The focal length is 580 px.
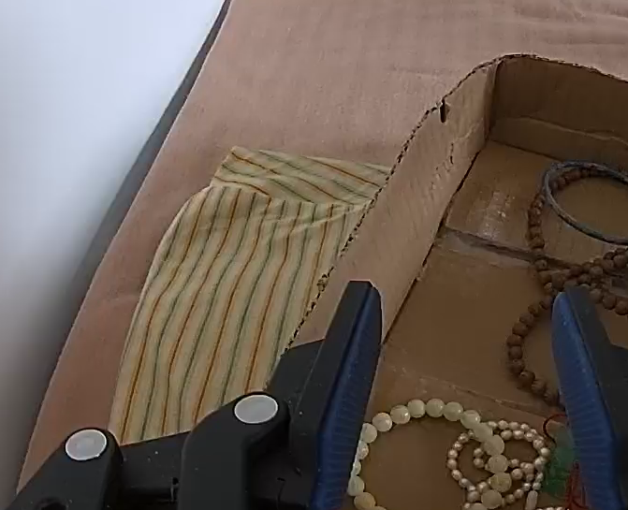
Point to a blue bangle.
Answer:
(554, 194)

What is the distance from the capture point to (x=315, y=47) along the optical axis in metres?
0.437

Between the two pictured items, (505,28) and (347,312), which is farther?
(505,28)

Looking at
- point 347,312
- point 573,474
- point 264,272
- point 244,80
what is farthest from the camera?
point 244,80

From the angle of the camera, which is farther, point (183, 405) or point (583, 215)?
point (583, 215)

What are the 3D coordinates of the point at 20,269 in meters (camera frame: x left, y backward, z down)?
(0.157, -0.278, 0.014)

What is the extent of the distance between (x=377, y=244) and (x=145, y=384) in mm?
128

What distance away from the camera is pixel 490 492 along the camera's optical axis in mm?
195

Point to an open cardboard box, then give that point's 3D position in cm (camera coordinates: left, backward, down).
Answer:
(450, 145), at (-6.9, -28.2, -5.5)

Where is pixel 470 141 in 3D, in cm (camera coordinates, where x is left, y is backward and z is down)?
(-8.5, -30.2, -6.1)

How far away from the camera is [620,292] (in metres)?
0.249

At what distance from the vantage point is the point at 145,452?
85 millimetres

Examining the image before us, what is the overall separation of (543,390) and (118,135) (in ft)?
0.961

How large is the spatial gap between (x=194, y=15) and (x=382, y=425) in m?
0.362

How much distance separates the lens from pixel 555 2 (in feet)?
1.482

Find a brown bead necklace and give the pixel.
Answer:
(518,350)

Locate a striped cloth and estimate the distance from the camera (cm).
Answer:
(217, 274), 29.7 cm

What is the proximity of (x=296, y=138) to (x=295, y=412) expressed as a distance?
11.59 inches

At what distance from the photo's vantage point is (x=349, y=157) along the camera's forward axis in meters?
0.348

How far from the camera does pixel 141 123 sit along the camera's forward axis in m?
0.387

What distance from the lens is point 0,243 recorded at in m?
0.262
